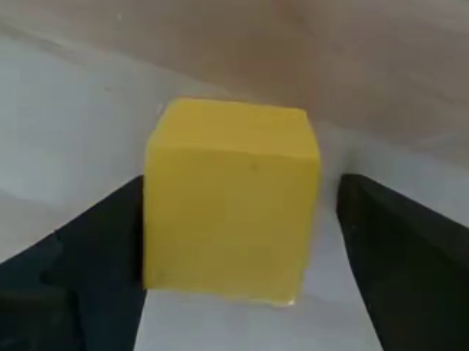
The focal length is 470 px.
which way in the cam pic up or down so the jaws face the yellow cube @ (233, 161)

Up

The yellow cube — depth (meters)? A rough figure will do.

0.08 metres

